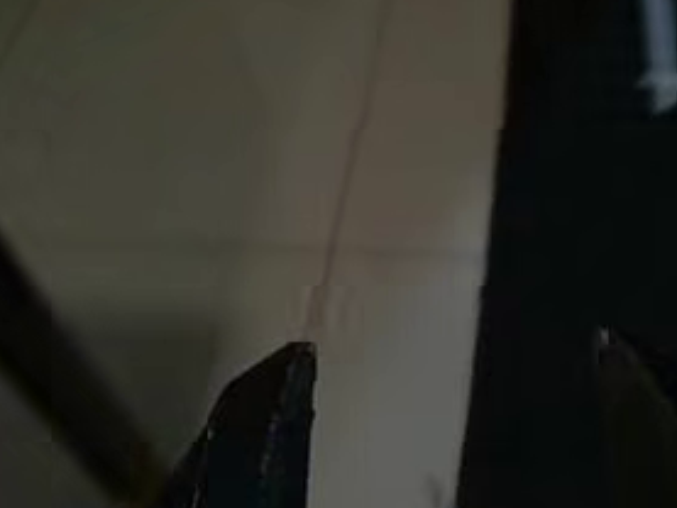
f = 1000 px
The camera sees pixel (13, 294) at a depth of six hundred thirty-seven millimetres.
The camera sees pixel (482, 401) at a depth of eight hundred ninety-three millimetres.
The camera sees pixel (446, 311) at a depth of nine hundred fifty-four millimetres.
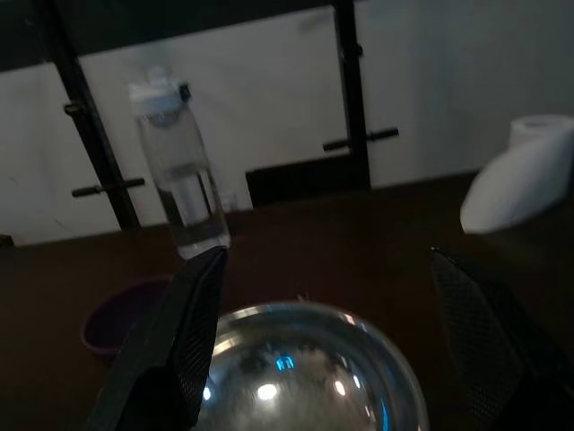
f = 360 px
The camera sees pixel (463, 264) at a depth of ninety-one millimetres.
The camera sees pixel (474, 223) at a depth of four hundred thirty-three millimetres.
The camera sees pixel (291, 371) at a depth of two hundred sixty millimetres.
